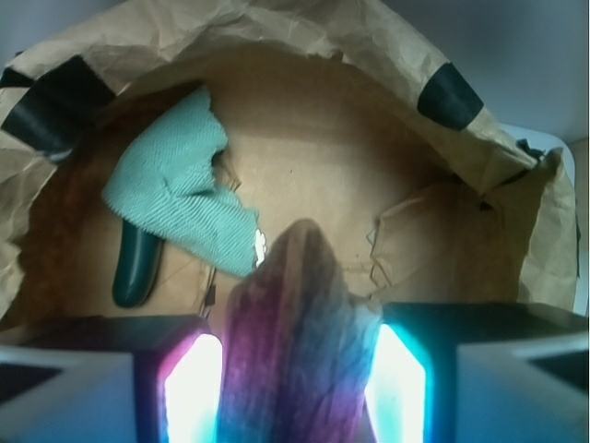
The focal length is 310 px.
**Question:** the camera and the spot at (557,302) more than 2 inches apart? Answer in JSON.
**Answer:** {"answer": true}

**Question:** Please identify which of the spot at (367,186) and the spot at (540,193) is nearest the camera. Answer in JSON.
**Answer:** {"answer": "spot at (540,193)"}

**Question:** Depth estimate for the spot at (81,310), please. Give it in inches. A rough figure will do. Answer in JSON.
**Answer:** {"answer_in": 8}

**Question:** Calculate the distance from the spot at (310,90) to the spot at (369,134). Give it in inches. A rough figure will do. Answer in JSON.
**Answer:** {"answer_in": 2}

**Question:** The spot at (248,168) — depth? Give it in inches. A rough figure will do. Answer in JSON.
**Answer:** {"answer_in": 8}

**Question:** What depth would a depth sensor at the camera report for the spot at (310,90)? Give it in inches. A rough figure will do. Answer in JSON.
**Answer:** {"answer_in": 7}

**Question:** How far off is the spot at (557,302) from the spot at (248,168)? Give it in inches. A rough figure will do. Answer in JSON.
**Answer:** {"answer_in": 7}

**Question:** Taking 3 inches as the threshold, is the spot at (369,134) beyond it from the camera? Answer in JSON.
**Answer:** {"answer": true}

